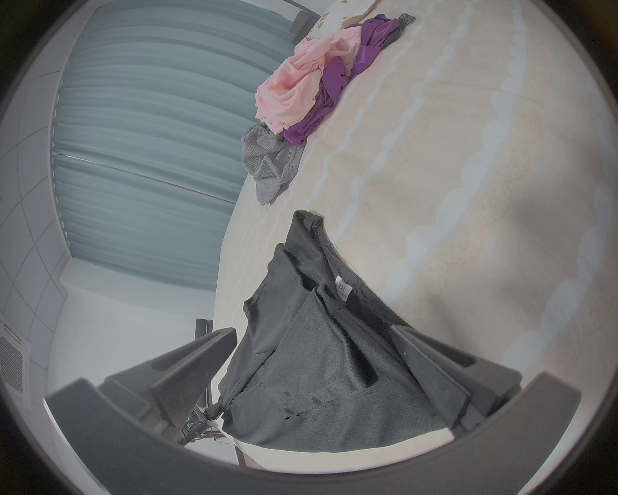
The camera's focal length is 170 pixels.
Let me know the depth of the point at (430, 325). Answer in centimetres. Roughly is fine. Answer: around 7 centimetres
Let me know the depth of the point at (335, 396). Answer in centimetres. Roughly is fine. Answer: around 9 centimetres
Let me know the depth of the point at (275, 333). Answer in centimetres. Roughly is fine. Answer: around 18 centimetres
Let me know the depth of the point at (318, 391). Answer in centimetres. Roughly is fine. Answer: around 10 centimetres
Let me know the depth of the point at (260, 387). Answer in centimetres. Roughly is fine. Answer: around 19 centimetres
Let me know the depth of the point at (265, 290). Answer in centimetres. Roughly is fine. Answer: around 24 centimetres
